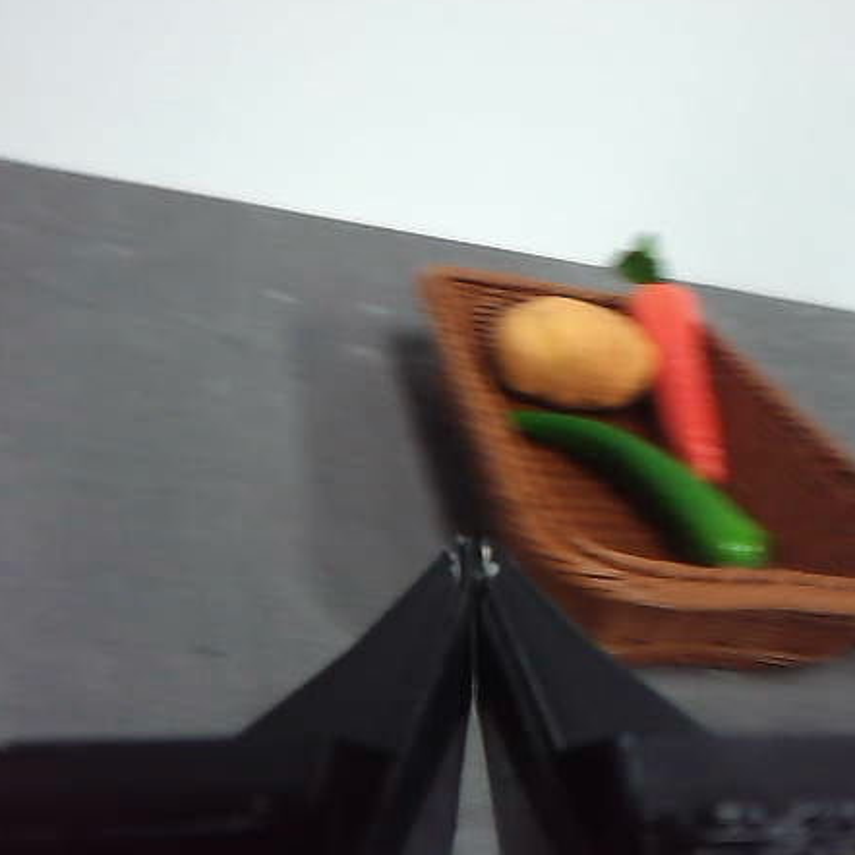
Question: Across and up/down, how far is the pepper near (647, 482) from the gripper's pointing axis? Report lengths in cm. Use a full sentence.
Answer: To center the pepper near (647, 482) on the tool axis, the gripper moves 8.2 centimeters to the right and 11.3 centimeters down.

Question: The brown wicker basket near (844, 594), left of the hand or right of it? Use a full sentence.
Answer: In the photo, the brown wicker basket near (844, 594) is found to the right of the gripper.

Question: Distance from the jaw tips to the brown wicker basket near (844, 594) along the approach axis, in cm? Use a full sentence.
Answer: The along-axis distance from the fingertips to the brown wicker basket near (844, 594) works out to 15.5 centimeters.

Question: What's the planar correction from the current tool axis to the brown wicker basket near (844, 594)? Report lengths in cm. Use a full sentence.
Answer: The sideways and vertical offset from the gripper's axis to the brown wicker basket near (844, 594) is 13.3 centimeters to the right and 10.6 centimeters down.

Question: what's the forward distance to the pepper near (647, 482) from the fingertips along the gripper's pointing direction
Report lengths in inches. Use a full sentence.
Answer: The along-axis distance from the fingertips to the pepper near (647, 482) works out to 10.1 inches.

